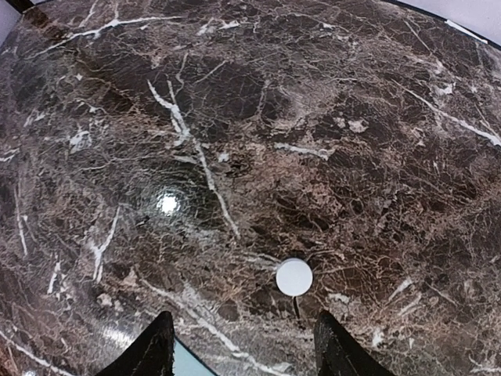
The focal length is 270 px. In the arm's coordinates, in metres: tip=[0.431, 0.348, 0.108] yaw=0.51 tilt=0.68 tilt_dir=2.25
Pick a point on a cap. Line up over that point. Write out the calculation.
Cap: pixel (294, 277)
Where the gripper would land: (261, 289)
Error right in the picture: about 0.023 m
Error up in the picture: about 0.011 m
Picture right, in the arm's axes = (cos(yaw), sin(yaw)) = (cos(0.51), sin(0.51)) = (0.873, 0.488)
Picture up, in the arm's axes = (-sin(yaw), cos(yaw)) = (-0.488, 0.873)
Move = error right * picture right + error up * picture up = 0.023 * (0.873, 0.488) + 0.011 * (-0.488, 0.873) = (0.015, 0.021) m
New position = tip + move = (0.431, 0.348) + (0.015, 0.021) = (0.446, 0.369) m
Distance to move = sqrt(0.015^2 + 0.021^2) = 0.026 m
Lined up before moving (within 0.02 m)? 0.026 >= 0.02, so no
